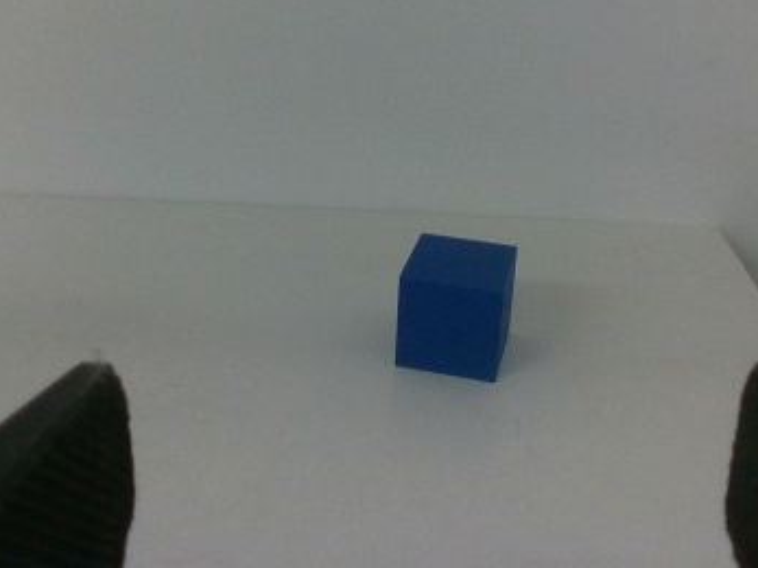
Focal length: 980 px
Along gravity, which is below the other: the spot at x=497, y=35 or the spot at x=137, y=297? the spot at x=137, y=297
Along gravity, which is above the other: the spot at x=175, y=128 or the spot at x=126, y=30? the spot at x=126, y=30
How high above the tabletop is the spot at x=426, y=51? 11.1 centimeters
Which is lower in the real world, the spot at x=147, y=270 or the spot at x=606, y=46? the spot at x=147, y=270
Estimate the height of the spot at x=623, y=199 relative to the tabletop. 1.6 centimeters
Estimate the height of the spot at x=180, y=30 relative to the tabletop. 11.8 centimeters
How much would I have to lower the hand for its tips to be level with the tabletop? 19.4 centimeters
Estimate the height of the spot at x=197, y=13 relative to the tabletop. 12.9 centimeters
